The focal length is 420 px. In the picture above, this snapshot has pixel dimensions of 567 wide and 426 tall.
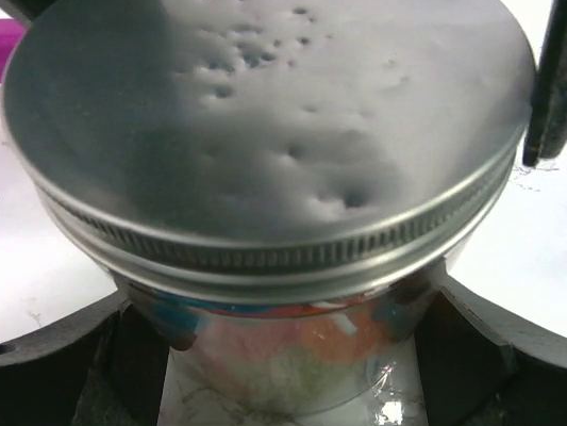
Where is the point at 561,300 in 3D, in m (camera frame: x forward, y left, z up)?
(0.131, -0.091, -0.029)

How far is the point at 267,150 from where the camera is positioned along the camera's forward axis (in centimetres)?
5.4

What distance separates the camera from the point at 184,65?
0.064 meters

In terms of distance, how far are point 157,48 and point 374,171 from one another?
4.0cm

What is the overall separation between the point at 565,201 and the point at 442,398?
0.301 feet

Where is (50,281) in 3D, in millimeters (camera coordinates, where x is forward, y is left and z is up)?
(151, 83, -24)

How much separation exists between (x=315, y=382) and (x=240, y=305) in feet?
0.163

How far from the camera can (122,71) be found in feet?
0.208

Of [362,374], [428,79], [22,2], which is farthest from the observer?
[362,374]

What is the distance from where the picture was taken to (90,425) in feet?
0.277

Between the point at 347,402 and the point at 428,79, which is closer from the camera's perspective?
the point at 428,79

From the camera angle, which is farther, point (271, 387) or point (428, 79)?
point (271, 387)

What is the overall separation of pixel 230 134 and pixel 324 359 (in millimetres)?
48

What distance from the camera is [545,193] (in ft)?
0.509

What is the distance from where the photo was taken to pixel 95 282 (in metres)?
0.149

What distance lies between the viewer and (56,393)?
0.073 m

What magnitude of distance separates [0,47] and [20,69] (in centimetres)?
17.1

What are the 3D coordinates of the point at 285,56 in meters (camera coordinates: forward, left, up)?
(0.064, 0.000, 0.024)

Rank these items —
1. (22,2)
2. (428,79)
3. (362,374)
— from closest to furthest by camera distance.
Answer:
(428,79), (22,2), (362,374)

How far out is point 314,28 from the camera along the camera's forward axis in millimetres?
68

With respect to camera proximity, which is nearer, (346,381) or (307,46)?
(307,46)

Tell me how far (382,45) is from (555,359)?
58 millimetres

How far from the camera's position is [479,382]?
8.9 centimetres
